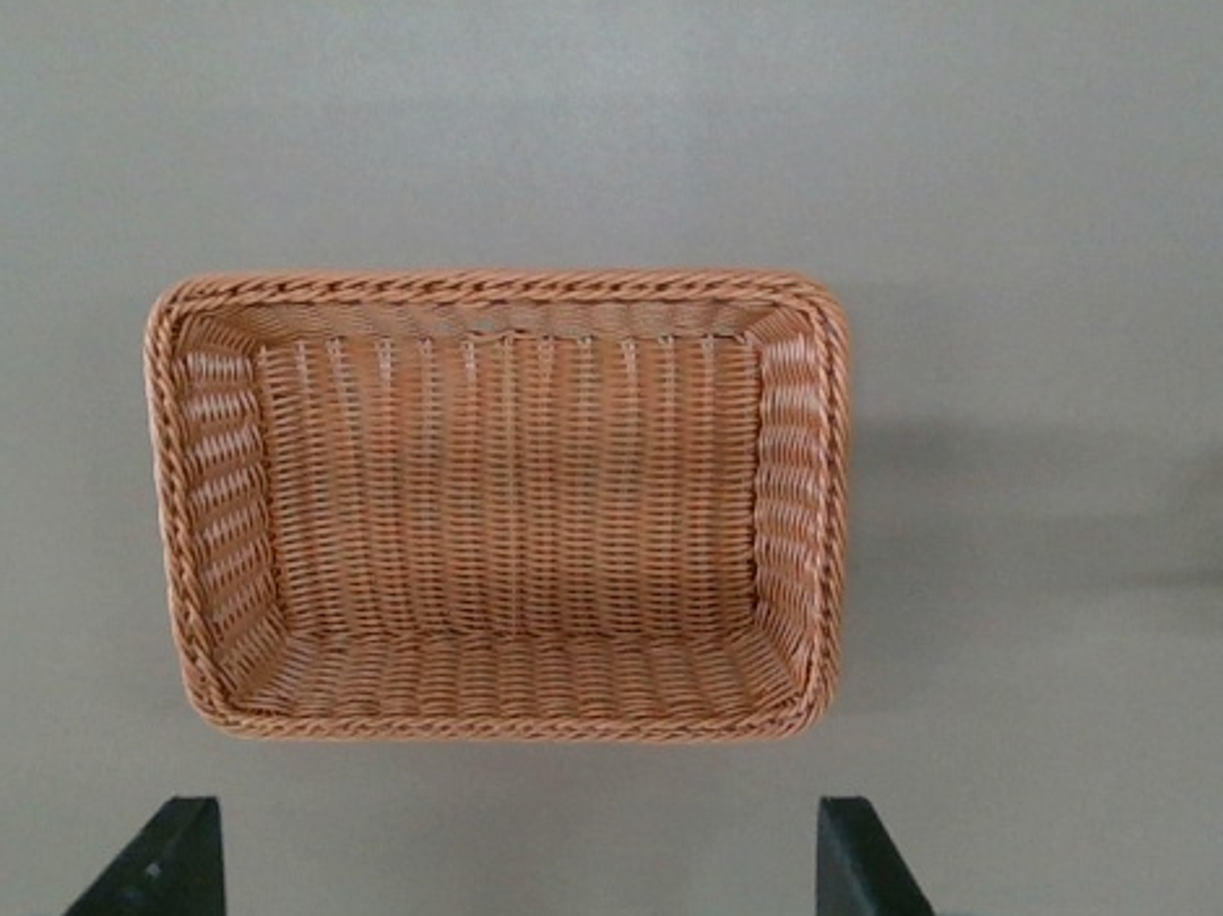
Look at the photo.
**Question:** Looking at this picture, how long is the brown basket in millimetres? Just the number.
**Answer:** 338

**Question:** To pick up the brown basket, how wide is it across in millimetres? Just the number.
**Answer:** 237

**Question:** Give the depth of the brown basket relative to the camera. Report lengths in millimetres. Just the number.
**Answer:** 558

